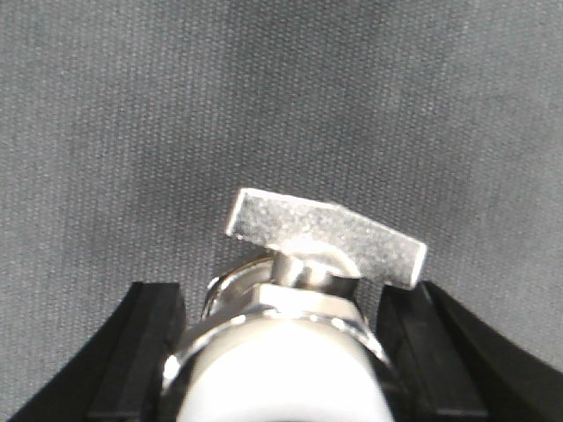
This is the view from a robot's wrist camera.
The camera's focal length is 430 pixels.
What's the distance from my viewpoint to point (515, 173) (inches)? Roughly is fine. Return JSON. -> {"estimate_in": 6}
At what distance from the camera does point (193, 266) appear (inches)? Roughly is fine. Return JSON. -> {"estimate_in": 6}
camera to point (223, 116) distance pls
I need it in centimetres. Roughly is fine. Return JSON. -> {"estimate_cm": 14}
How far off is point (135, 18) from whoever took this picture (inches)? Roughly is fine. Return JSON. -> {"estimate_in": 5}
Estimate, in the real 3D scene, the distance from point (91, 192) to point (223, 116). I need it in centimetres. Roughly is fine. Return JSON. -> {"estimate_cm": 5}
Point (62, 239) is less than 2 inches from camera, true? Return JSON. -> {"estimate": false}
